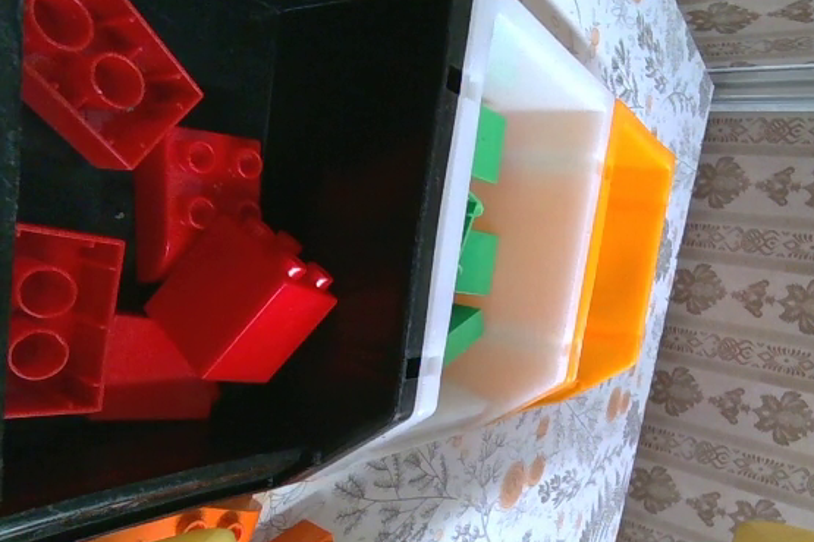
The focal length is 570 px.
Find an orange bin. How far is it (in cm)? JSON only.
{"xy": [631, 239], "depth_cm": 37.0}
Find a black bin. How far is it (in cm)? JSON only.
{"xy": [367, 166], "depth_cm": 18.1}
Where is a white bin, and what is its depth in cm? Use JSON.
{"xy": [543, 180], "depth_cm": 27.7}
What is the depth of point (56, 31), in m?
0.13
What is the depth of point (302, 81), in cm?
19.1
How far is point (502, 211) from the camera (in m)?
0.29
